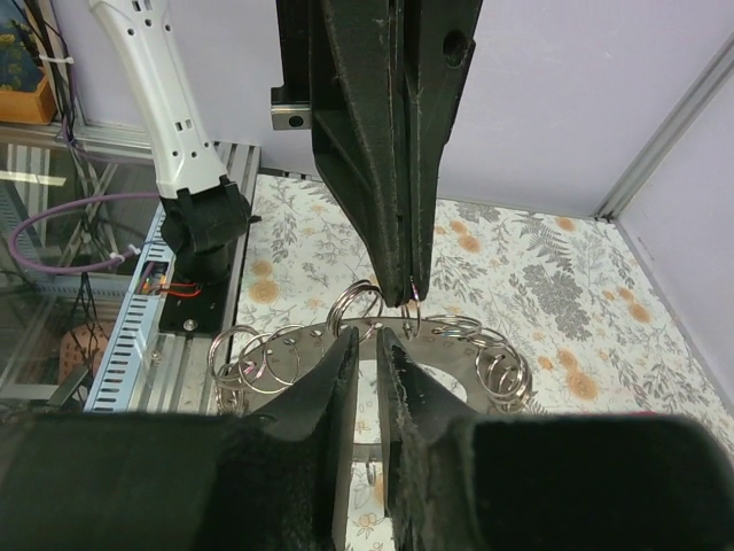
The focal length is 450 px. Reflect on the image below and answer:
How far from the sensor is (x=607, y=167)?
877mm

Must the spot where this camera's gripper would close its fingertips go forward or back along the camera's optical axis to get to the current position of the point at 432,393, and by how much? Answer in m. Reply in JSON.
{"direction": "back", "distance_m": 0.059}

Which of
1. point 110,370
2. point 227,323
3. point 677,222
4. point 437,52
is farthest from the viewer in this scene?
point 677,222

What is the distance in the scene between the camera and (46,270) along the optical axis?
51.7cm

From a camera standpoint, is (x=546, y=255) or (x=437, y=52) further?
(x=546, y=255)

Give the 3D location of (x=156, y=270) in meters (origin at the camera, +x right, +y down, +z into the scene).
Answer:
(-0.278, -0.013, 0.578)

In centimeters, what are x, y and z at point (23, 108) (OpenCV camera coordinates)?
(-53.1, -26.3, 67.8)

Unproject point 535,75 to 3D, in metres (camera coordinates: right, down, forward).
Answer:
(0.268, -0.336, 0.729)

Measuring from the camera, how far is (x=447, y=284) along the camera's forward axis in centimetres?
68.2

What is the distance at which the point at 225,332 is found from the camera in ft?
1.725

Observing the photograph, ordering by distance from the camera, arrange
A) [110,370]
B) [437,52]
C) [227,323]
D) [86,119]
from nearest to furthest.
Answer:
1. [437,52]
2. [110,370]
3. [227,323]
4. [86,119]

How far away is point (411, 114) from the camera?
0.137 metres

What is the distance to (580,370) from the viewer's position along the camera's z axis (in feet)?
2.064

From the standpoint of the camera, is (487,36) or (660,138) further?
(660,138)

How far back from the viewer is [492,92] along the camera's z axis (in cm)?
74.7

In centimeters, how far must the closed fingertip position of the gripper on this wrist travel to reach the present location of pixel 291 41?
11.2

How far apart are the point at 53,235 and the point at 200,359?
0.271 meters

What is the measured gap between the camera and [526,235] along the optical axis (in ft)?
2.647

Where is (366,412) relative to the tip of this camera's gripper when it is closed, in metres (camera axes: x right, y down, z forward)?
(-0.005, 0.133, 0.365)

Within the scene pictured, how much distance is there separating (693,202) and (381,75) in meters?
0.845

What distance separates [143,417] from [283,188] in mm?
735

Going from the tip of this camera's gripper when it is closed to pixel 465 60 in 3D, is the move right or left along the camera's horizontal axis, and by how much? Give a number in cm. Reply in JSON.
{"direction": "right", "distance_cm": 3.0}

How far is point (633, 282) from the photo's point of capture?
79.0 centimetres

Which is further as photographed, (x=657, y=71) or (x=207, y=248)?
(x=657, y=71)

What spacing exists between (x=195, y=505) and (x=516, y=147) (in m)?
0.891

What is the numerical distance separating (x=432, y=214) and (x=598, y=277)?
73.2cm

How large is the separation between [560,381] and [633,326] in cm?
20.5
